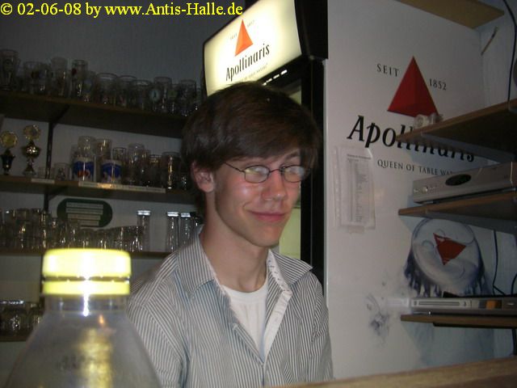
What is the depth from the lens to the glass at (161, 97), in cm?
227.0
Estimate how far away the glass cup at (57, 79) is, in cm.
207.9
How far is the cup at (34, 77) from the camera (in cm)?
202.2
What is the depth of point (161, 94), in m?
2.232
